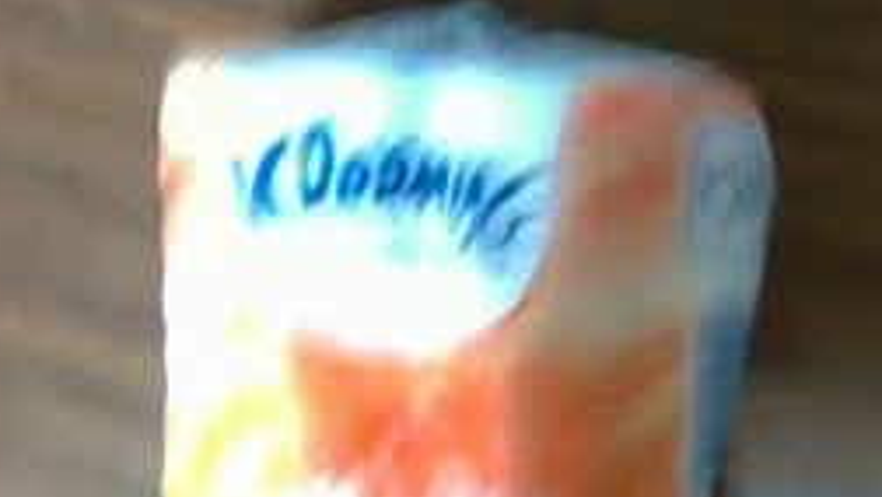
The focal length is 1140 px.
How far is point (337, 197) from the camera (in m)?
0.10
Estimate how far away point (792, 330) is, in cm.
12.1
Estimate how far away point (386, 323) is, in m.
0.10
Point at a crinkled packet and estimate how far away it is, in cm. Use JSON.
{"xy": [463, 183], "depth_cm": 9.3}
